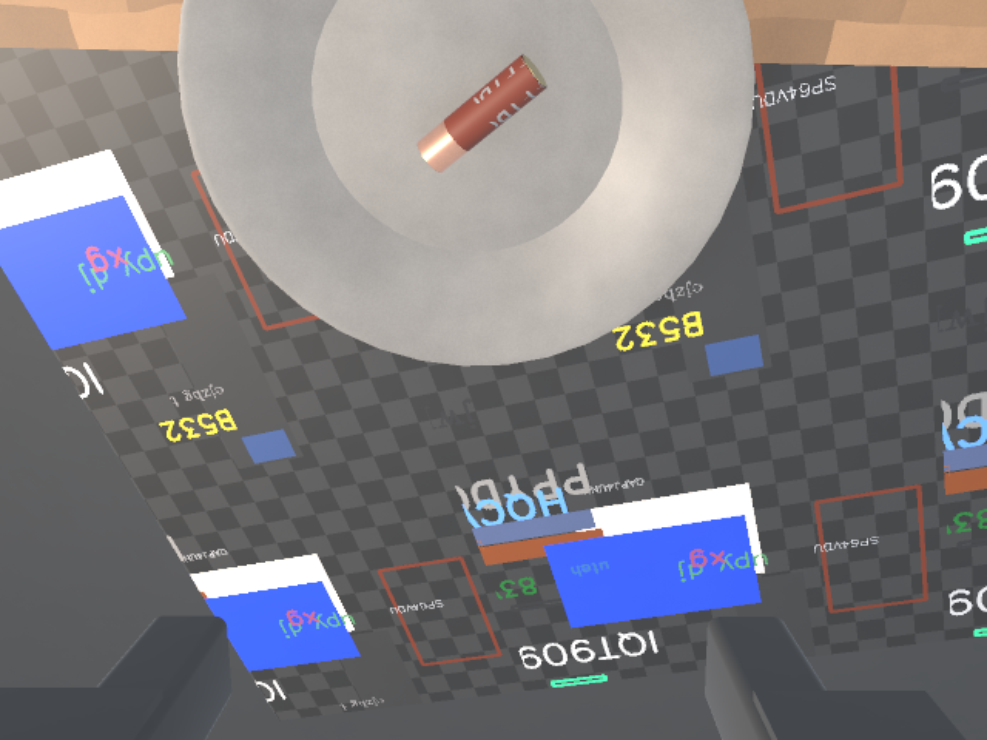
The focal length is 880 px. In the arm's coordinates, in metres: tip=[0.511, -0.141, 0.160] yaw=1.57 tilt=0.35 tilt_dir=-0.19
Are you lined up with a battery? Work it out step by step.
Battery: pixel (481, 114)
Where the gripper would land: (534, 181)
Error right in the image ≈ -0.018 m
Error up in the image ≈ 0.029 m
Image right, in the arm's axes = (cos(yaw), sin(yaw)) = (cos(1.57), sin(1.57)) = (0.001, 1.000)
Image up, in the arm's axes = (-sin(yaw), cos(yaw)) = (-1.000, 0.001)
Move = error right × image right + error up × image up = -0.018 × (0.001, 1.000) + 0.029 × (-1.000, 0.001) = (-0.029, -0.018) m
Goal = tip + move = (0.511, -0.141) + (-0.029, -0.018) = (0.482, -0.159) m
Length of the move = √((-0.029)² + (-0.018)²) = 0.034 m
Lined up (within 0.02 m)? 0.034 ≥ 0.02, so no
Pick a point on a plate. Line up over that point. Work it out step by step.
Plate: pixel (508, 208)
Where the gripper would land: (534, 181)
Error right in the image ≈ -0.011 m
Error up in the image ≈ -0.011 m
Image right, in the arm's axes = (cos(yaw), sin(yaw)) = (cos(1.57), sin(1.57)) = (0.001, 1.000)
Image up, in the arm's axes = (-sin(yaw), cos(yaw)) = (-1.000, 0.001)
Move = error right × image right + error up × image up = -0.011 × (0.001, 1.000) + (-0.011) × (-1.000, 0.001) = (0.011, -0.011) m
Goal = tip + move = (0.511, -0.141) + (0.011, -0.011) = (0.522, -0.152) m
Length of the move = √(0.011² + (-0.011)²) = 0.016 m
Lined up before moving (within 0.02 m)? 0.016 < 0.02, so yes
